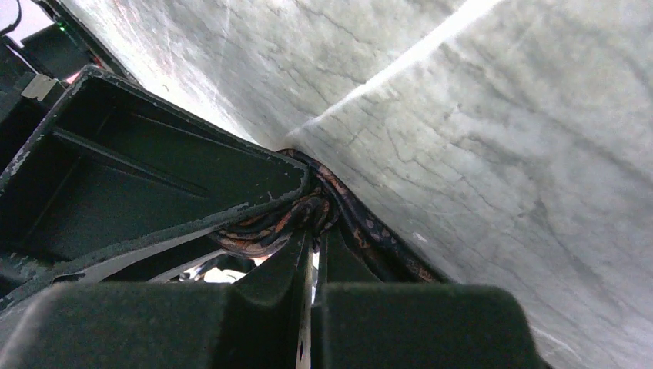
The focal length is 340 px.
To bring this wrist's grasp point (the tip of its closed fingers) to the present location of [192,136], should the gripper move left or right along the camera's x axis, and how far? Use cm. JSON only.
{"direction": "left", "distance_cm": 4.6}

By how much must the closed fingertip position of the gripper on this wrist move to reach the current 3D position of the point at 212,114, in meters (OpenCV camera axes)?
(-0.071, -0.062, 0.064)

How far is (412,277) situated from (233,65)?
0.333 feet

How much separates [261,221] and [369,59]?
0.082 metres

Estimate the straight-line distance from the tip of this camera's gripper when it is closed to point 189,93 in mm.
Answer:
136

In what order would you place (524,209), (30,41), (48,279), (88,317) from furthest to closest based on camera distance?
(30,41)
(48,279)
(524,209)
(88,317)

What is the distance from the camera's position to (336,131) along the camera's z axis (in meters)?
0.100

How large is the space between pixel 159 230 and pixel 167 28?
0.333ft

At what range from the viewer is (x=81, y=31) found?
440 mm

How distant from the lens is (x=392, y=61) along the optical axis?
62 millimetres

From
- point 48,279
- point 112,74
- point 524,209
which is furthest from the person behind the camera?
point 112,74

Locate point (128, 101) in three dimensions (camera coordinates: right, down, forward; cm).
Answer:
(-7.1, -2.8, 11.5)

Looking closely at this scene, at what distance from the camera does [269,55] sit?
98 millimetres

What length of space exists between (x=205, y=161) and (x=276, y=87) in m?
0.037

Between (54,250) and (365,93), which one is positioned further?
(54,250)

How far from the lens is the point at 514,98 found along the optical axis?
0.049 meters

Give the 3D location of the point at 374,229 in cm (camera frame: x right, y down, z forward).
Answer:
(1.5, 1.7, 12.3)

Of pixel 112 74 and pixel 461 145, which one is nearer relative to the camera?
pixel 461 145

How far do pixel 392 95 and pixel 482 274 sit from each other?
57 millimetres

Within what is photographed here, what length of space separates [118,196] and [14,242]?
0.029 metres

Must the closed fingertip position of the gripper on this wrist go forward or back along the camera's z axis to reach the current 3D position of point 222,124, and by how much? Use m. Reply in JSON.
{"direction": "forward", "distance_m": 0.060}

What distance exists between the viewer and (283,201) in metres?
0.122

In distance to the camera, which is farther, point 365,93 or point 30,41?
point 30,41

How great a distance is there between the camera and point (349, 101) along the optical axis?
0.271ft

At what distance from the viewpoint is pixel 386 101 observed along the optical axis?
7.2 centimetres

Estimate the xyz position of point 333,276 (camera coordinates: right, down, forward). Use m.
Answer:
(0.000, 0.023, 0.081)

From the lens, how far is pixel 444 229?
3.58 inches
